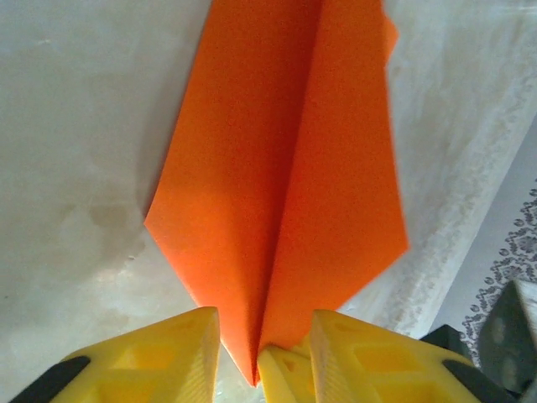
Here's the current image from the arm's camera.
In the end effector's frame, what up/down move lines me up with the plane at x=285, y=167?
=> Up 3.1 cm.
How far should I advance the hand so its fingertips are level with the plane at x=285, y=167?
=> About 4.7 cm.
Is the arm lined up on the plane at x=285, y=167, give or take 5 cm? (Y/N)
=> Y.
